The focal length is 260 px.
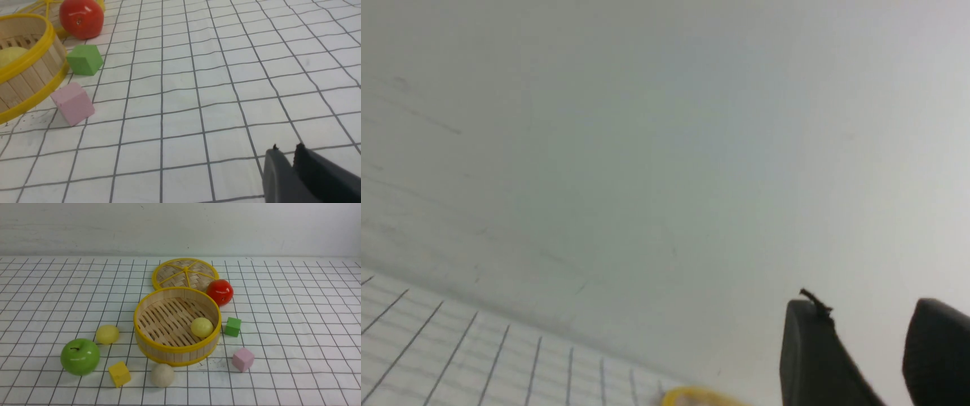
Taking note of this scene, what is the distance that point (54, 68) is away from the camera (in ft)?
1.240

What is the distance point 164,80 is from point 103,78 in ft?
0.316

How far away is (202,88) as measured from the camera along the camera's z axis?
13.32 inches

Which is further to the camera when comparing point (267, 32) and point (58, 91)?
point (267, 32)

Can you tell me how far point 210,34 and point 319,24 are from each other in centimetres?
17.4

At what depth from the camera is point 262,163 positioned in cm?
24.6

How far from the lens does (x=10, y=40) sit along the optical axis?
0.467 m

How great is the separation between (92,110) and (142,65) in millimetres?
111

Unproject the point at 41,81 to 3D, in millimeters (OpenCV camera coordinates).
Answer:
(-201, -34, 359)

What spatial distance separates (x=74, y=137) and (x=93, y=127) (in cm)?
2.4

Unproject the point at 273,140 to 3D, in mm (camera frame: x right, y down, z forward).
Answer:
(90, 35, 264)

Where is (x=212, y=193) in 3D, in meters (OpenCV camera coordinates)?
(0.024, 0.079, 0.231)

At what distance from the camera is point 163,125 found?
29.9 cm

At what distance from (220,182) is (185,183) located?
0.033 metres

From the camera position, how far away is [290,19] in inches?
17.02

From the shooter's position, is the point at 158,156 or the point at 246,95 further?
the point at 246,95

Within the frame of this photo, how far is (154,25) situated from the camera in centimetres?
49.0

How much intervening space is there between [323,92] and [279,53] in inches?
3.69

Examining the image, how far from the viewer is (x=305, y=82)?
12.51 inches

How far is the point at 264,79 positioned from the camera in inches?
13.12

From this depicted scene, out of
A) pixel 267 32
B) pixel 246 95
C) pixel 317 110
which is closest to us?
pixel 317 110

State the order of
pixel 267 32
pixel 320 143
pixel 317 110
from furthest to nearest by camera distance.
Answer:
pixel 267 32
pixel 317 110
pixel 320 143

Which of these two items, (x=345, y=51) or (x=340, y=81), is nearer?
(x=340, y=81)
